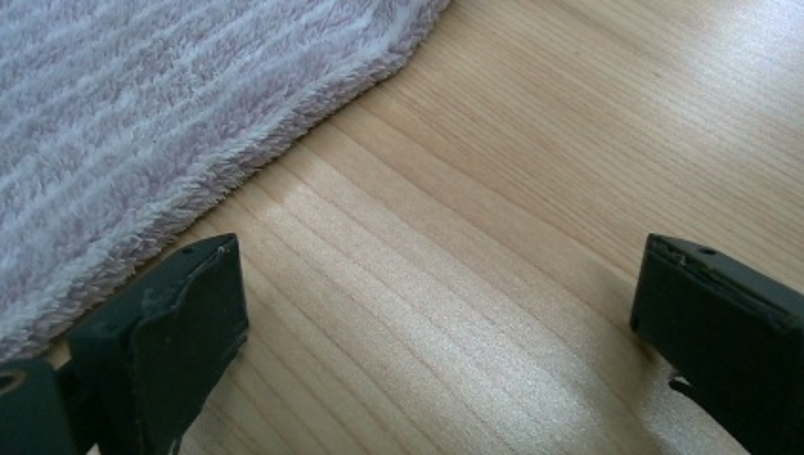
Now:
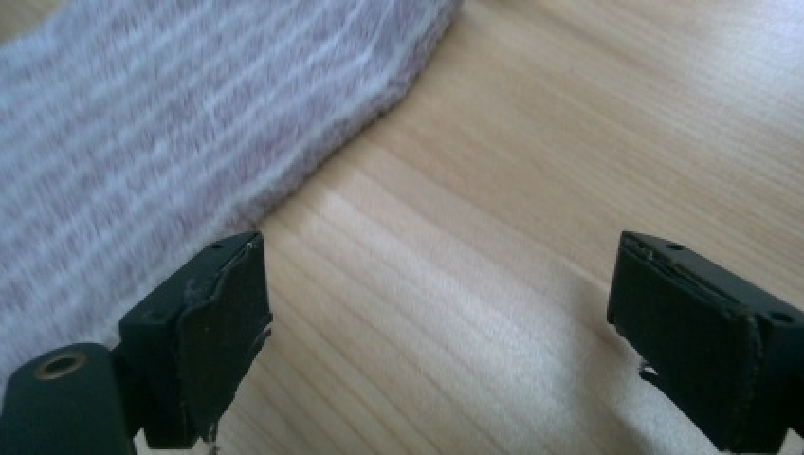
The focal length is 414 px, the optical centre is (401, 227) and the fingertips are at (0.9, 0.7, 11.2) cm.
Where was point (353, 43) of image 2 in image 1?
[352, 6]
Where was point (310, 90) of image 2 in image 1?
[303, 48]
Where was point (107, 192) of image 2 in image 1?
[58, 142]
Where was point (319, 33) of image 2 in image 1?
out of view
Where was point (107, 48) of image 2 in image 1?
out of view
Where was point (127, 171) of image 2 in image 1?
[85, 122]
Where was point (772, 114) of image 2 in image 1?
[776, 108]
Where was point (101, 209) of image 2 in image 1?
[49, 161]
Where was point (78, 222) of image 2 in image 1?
[19, 174]
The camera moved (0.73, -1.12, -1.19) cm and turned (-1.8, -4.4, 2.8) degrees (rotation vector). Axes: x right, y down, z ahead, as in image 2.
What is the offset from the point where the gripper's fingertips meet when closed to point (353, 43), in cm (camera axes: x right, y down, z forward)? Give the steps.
Match in image 1: (352, 6)
Lens distortion: small
Without the rotation = (352, 6) rotated by (1.8, 4.4, -2.8) degrees = (372, -7)
Parallax in y = -7 - 43 = -50 px
Pixels from centre = -7 - 227 = -234 px
Depth = (focal length * move down - pixels from centre * move ahead) / parallax = (414 * (-1.12) - (-234) * (-1.19)) / (-50) = (-463.68 - 278.46) / (-50) = -742.14 / (-50) = 14.8 cm
Right of the camera = (x - centre x) * depth / focal length = (353 - 401) * 14.8 / 414 = -1.7 cm
Down from the camera = (y - centre y) * depth / focal length = (43 - 227) * 14.8 / 414 = -6.6 cm
Offset = (right, down, depth) - fingertips = (-1.7, -6.6, 14.8) - (0.9, 0.7, 11.2) = (-2.6, -7.3, 3.6) cm
Would the fingertips close on that exact spot? no
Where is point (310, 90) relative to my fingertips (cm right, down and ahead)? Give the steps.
Match in image 1: (303, 48)
Lens distortion: small
Without the rotation = (303, 48) rotated by (1.8, 4.4, -2.8) degrees = (326, 40)
Parallax in y = 40 - 90 = -50 px
Pixels from centre = 40 - 227 = -187 px
Depth = (focal length * move down - pixels from centre * move ahead) / parallax = (414 * (-1.12) - (-187) * (-1.19)) / (-50) = (-463.68 - 222.53) / (-50) = -686.21 / (-50) = 13.7 cm
Right of the camera = (x - centre x) * depth / focal length = (310 - 401) * 13.7 / 414 = -3.0 cm
Down from the camera = (y - centre y) * depth / focal length = (90 - 227) * 13.7 / 414 = -4.5 cm
Offset = (right, down, depth) - fingertips = (-3.0, -4.5, 13.7) - (0.9, 0.7, 11.2) = (-3.9, -5.2, 2.5) cm
Would the fingertips close on that exact spot? no
